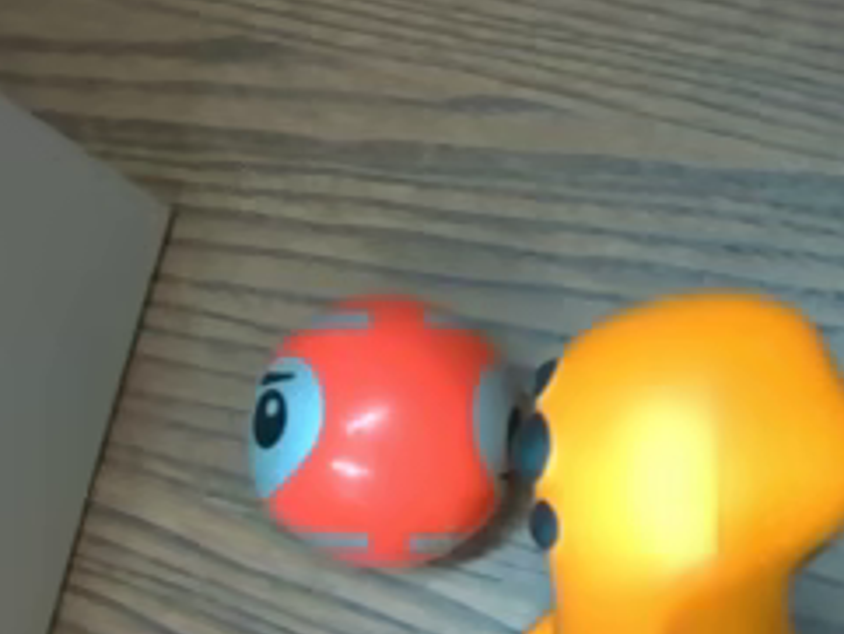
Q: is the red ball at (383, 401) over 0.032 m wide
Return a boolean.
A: true
